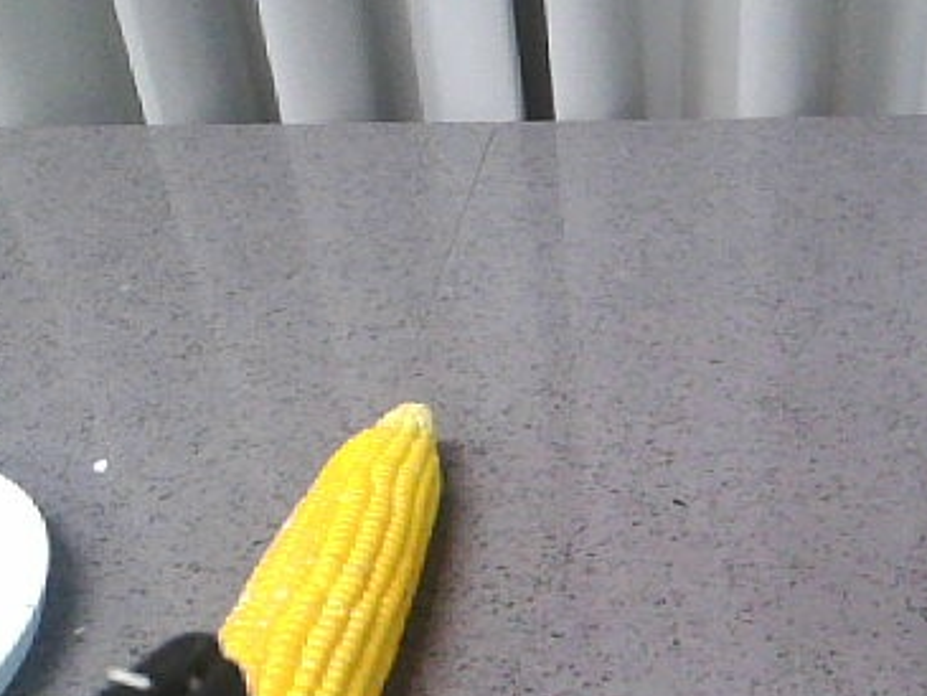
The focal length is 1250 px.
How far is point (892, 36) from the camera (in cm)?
74.6
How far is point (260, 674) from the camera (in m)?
0.345
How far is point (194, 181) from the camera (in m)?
0.712
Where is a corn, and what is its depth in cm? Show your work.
Pixel: (313, 628)
Edge pixels: (244, 587), (397, 641)
Span in the image = sqrt((397 - 244)^2 + (641 - 587)^2) = 162 px
Real span ≈ 4.8 cm
Distance from the camera = focal length * real span / span in the image = 1250 * 4.8 / 162 = 37.0 cm
